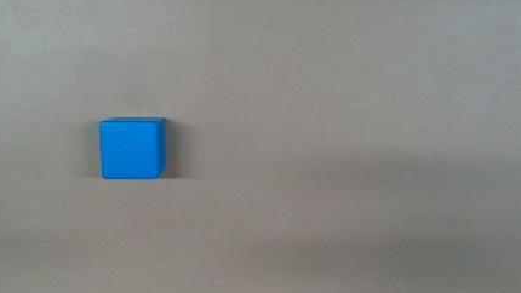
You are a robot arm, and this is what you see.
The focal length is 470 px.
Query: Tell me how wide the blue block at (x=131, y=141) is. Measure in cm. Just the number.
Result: 5.4
